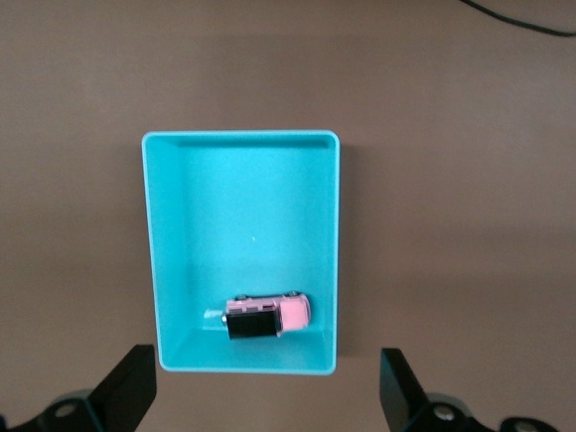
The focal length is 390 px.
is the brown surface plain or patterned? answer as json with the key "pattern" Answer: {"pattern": "plain"}
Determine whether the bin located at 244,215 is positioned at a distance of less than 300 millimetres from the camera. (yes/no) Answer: no
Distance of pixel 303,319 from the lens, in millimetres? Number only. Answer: 571
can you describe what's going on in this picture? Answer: a bright blue rectangular bin sits on a plain brown surface, with a small pink and black toy car lying on its side inside it. two black gripper fingers poke in at the bottom corners, and a bit of dark cable shows at the top right.
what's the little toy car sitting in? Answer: a light blue plastic bin
